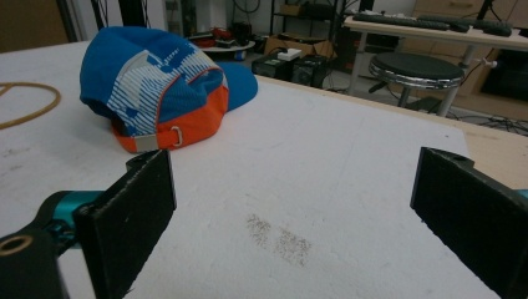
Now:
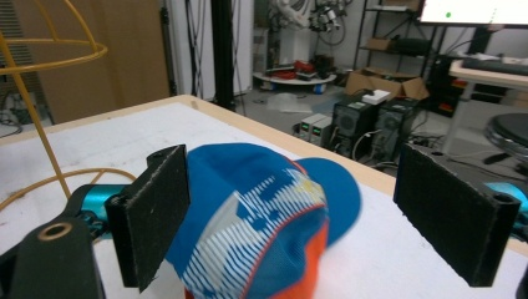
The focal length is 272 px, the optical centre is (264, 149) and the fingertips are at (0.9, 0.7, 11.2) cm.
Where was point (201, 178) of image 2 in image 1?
[115, 41]
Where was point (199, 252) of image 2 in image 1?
[119, 82]
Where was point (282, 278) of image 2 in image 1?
[188, 99]
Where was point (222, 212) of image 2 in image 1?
[135, 58]
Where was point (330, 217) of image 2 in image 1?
[230, 90]
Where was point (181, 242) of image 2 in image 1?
[103, 80]
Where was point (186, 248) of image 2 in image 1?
[108, 82]
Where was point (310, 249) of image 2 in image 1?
[212, 97]
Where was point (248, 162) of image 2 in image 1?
[156, 40]
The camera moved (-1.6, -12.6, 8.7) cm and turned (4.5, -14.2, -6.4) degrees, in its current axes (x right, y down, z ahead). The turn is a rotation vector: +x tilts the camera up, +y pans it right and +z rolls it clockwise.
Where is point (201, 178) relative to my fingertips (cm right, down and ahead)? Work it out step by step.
Same point in image 1: (115, 41)
Lens distortion: small
With the camera's turn undone = (115, 41) rotated by (-4.5, 14.2, 6.4) degrees = (206, 63)
Shift in y = 63 - 178 = -115 px
Pixels from centre = 63 - 149 = -86 px
Depth = (focal length * move down - pixels from centre * move ahead) / shift = (272 * (-12.6) - (-86) * 8.7) / (-115) = (-3427.2 - (-748.2)) / (-115) = -2679 / (-115) = 23.3 cm
Right of the camera = (x - centre x) * depth / focal length = (201 - 264) * 23.3 / 272 = -5.4 cm
Down from the camera = (y - centre y) * depth / focal length = (178 - 149) * 23.3 / 272 = 2.5 cm
From the fingertips = (right, down, depth) - fingertips = (-5.4, 2.5, 23.3) - (0.9, 0.7, 11.2) = (-6.3, 1.8, 12.1) cm
Between the fingers? no
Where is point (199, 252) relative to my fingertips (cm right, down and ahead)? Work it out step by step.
Same point in image 1: (119, 82)
Lens distortion: small
With the camera's turn undone = (119, 82) rotated by (-4.5, 14.2, 6.4) degrees = (205, 99)
Shift in y = 99 - 252 = -153 px
Pixels from centre = 99 - 149 = -50 px
Depth = (focal length * move down - pixels from centre * move ahead) / shift = (272 * (-12.6) - (-50) * 8.7) / (-153) = (-3427.2 - (-435)) / (-153) = -2992.2 / (-153) = 19.6 cm
Right of the camera = (x - centre x) * depth / focal length = (199 - 264) * 19.6 / 272 = -4.7 cm
Down from the camera = (y - centre y) * depth / focal length = (252 - 149) * 19.6 / 272 = 7.4 cm
From the fingertips = (right, down, depth) - fingertips = (-4.7, 7.4, 19.6) - (0.9, 0.7, 11.2) = (-5.6, 6.7, 8.4) cm
Between the fingers? no
